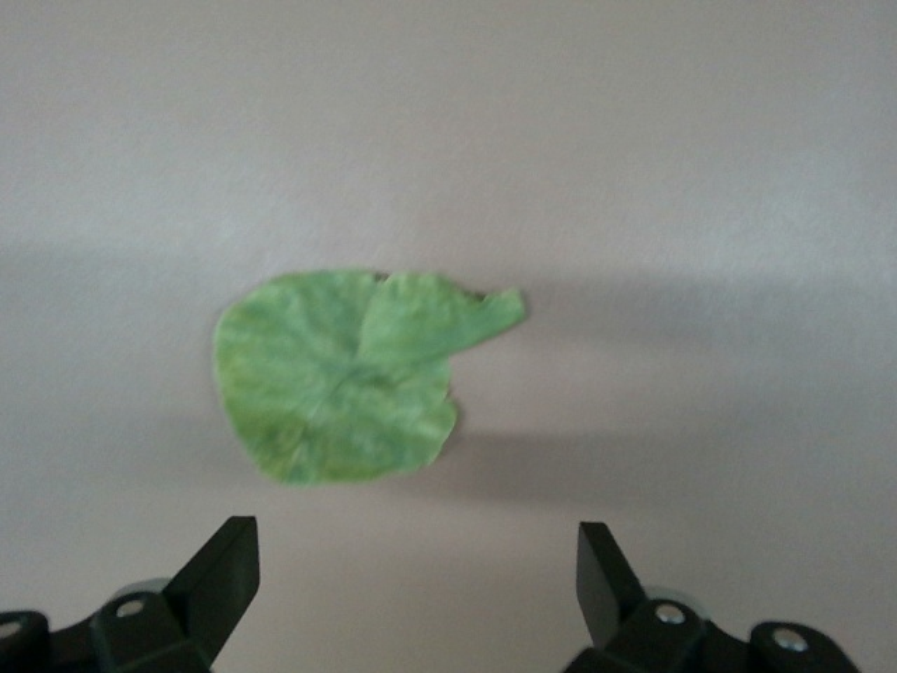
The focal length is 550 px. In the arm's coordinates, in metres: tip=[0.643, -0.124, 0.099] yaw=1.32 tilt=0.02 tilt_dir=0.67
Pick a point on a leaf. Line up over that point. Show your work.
Leaf: pixel (331, 358)
Where the gripper would land: (429, 449)
Error right in the image ≈ -0.047 m
Error up in the image ≈ 0.046 m
Image right, in the arm's axes = (cos(yaw), sin(yaw)) = (cos(1.32), sin(1.32)) = (0.248, 0.969)
Image up, in the arm's axes = (-sin(yaw), cos(yaw)) = (-0.969, 0.248)
Move = error right * image right + error up * image up = -0.047 * (0.248, 0.969) + 0.046 * (-0.969, 0.248) = (-0.056, -0.034) m
New position = tip + move = (0.643, -0.124) + (-0.056, -0.034) = (0.587, -0.158) m
Length of the move = sqrt((-0.056)^2 + (-0.034)^2) = 0.066 m
Lined up before the move (within 0.02 m)? 0.066 >= 0.02, so no
